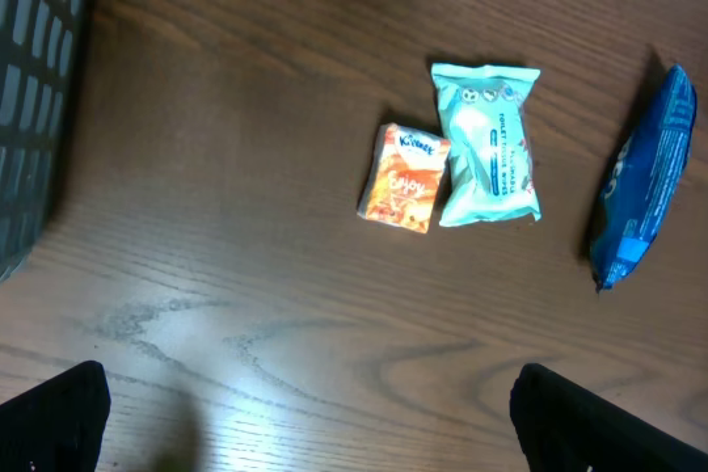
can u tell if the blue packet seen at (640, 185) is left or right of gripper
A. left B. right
B.
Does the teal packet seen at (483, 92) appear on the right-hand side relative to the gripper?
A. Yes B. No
A.
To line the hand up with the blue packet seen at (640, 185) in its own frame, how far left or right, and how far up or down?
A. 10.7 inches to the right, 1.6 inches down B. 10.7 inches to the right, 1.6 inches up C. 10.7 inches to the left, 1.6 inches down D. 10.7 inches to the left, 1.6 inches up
A.
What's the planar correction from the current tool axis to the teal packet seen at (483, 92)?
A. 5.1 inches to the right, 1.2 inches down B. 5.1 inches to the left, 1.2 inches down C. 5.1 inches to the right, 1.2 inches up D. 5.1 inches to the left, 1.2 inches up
C.
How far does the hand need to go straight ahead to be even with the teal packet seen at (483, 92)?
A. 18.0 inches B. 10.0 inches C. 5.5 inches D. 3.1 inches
B.
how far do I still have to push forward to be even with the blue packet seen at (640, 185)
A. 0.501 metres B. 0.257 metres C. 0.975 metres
B.
